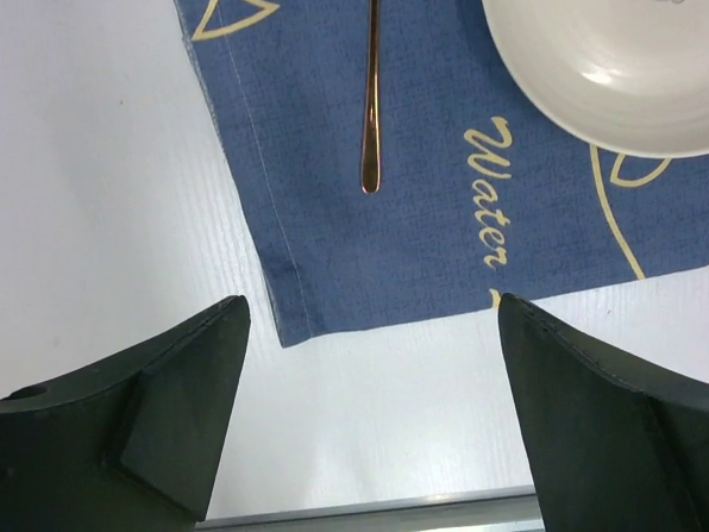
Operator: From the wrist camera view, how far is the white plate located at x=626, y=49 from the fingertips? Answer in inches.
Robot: Something like 8.0 in.
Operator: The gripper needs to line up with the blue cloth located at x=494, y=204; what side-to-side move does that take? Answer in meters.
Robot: 0.071 m to the right.
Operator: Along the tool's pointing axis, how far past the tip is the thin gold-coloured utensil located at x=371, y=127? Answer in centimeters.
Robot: 13.6 cm ahead.
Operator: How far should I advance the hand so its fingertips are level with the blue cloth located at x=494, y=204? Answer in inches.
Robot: Something like 4.4 in.
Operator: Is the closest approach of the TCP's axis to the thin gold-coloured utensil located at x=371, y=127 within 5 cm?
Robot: yep
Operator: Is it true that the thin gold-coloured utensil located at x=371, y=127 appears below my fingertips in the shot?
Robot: Nope.
